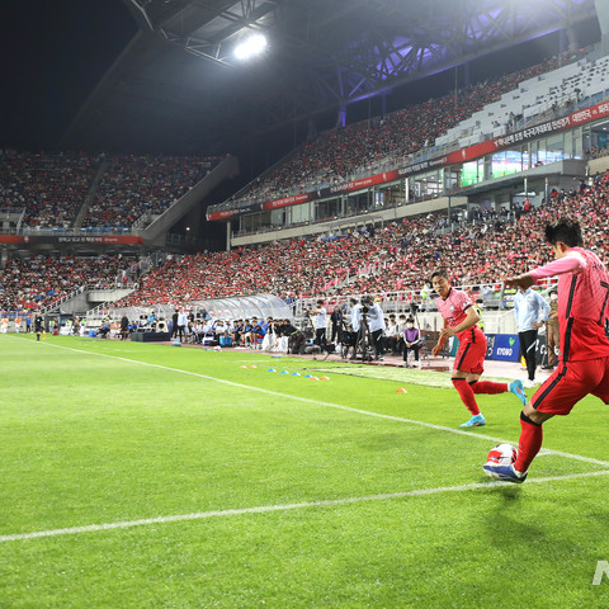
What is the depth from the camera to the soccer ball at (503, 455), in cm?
503.1
